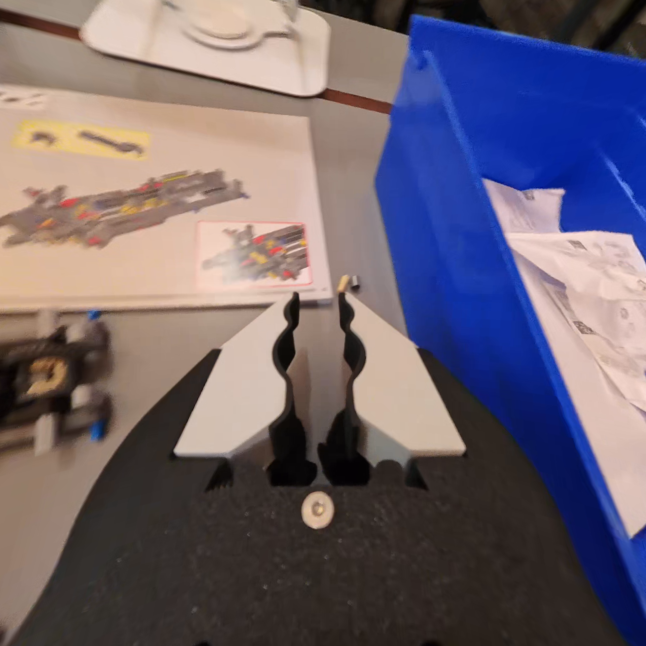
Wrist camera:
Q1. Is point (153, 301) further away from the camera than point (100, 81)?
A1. no

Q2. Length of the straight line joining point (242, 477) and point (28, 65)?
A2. About 37.9 cm, straight-line.

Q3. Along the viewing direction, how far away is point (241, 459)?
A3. About 6.3 cm.

